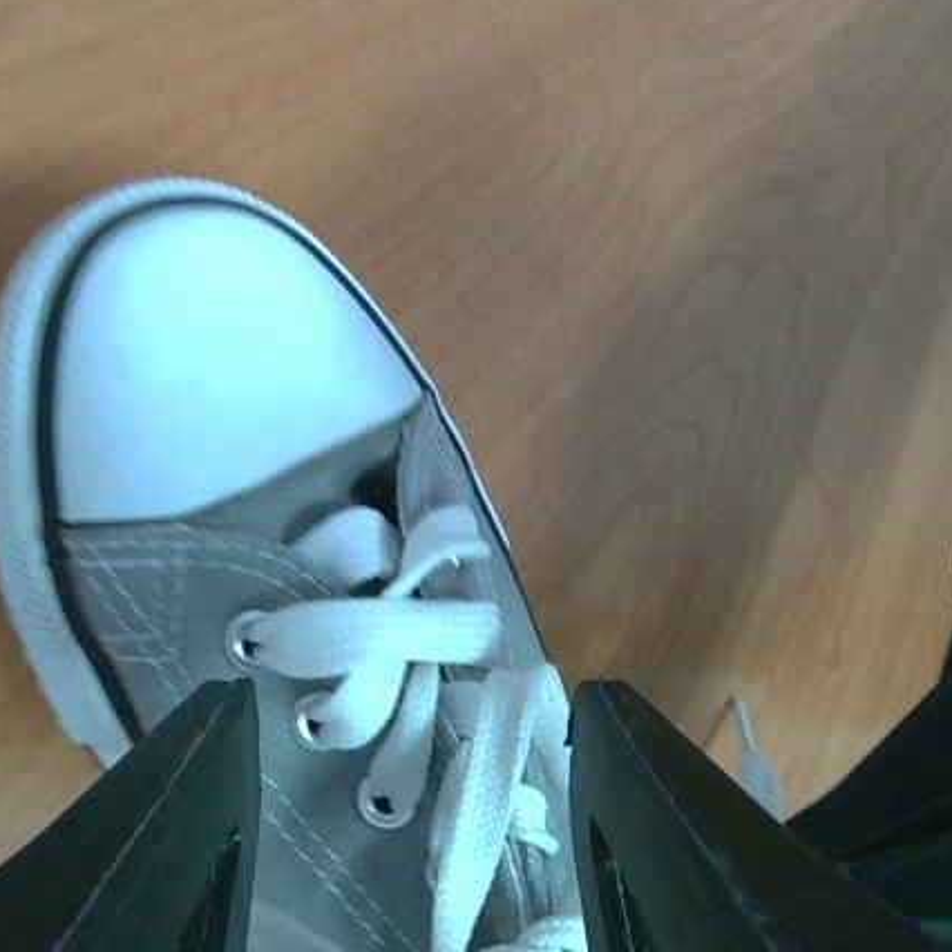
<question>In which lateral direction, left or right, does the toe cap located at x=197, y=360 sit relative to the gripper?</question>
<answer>left</answer>
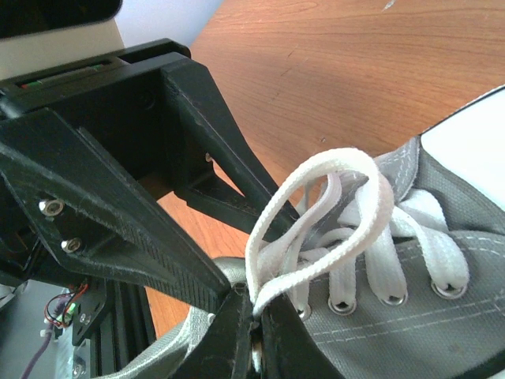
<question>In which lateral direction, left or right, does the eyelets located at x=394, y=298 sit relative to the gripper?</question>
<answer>right</answer>
